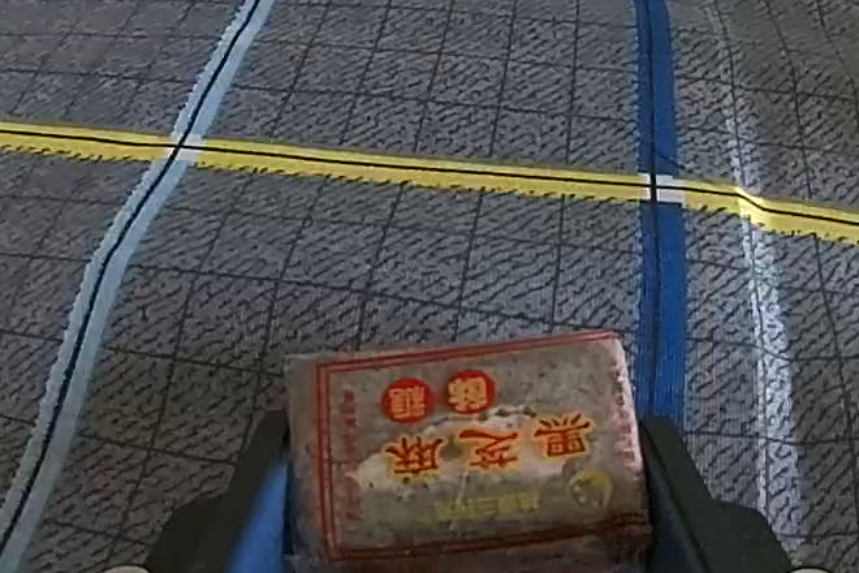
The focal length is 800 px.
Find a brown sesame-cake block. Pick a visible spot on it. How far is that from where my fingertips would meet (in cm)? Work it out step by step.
Where the fingertips would meet: at (470, 442), depth ≈ 12.9 cm
Brown sesame-cake block: at (474, 469), depth ≈ 10.2 cm
Forward = object depth − fingertip depth = 10.2 − 12.9 = -2.7 cm
Right of the fingertips ≈ 0.0 cm
Down from the fingertips ≈ -0.4 cm
Straight-line distance = √(forward² + right² + down²) = √((-2.7)² + 0.0² + (-0.4)²) = 2.7 cm
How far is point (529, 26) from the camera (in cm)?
19.9
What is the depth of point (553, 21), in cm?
20.1
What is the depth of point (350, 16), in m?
0.20
